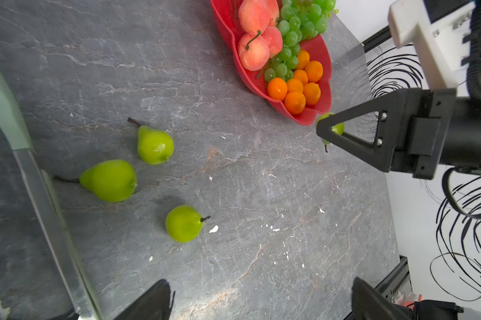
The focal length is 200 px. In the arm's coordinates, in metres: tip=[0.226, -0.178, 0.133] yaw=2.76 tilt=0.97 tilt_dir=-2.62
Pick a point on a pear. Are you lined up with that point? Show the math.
Pear: at (156, 145)
Where the gripper would land, going straight down: (172, 257)
Gap right in the image ≈ -0.032 m
Gap up in the image ≈ 0.090 m
Image right, in the arm's axes = (cos(yaw), sin(yaw)) = (cos(2.76), sin(2.76)) = (-0.928, 0.372)
Image up, in the arm's axes = (-sin(yaw), cos(yaw)) = (-0.372, -0.928)
Move = gap right × image right + gap up × image up = -0.032 × (-0.928, 0.372) + 0.090 × (-0.372, -0.928) = (-0.004, -0.095) m
Goal = tip + move = (0.226, -0.178) + (-0.004, -0.095) = (0.222, -0.273) m
Distance to move = √((-0.004)² + (-0.095)²) = 0.095 m
Lined up (within 0.02 m)? 0.095 ≥ 0.02, so no
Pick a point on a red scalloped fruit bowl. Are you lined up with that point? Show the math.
Red scalloped fruit bowl: at (319, 47)
Where the gripper would land, going straight down: (172, 257)
Gap right in the image ≈ 0.213 m
Gap up in the image ≈ 0.330 m
Image right, in the arm's axes = (cos(yaw), sin(yaw)) = (cos(2.76), sin(2.76)) = (-0.928, 0.372)
Image up, in the arm's axes = (-sin(yaw), cos(yaw)) = (-0.372, -0.928)
Move = gap right × image right + gap up × image up = 0.213 × (-0.928, 0.372) + 0.330 × (-0.372, -0.928) = (-0.320, -0.227) m
Goal = tip + move = (0.226, -0.178) + (-0.320, -0.227) = (-0.094, -0.405) m
Distance to move = √((-0.320)² + (-0.227)²) = 0.392 m
Lined up (within 0.02 m)? 0.392 ≥ 0.02, so no
